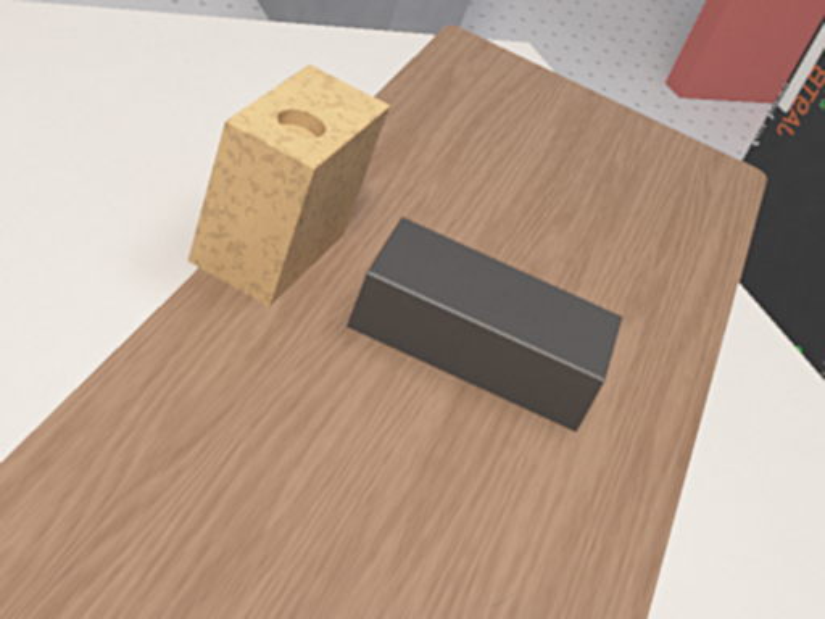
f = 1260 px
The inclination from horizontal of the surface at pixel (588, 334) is 0°.
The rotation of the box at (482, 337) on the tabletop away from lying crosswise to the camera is 17°.
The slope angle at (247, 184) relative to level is 90°.
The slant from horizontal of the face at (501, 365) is 90°.
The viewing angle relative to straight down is 54°.
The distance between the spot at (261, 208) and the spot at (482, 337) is 4 inches.
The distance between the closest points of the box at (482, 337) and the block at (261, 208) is 1 inch.
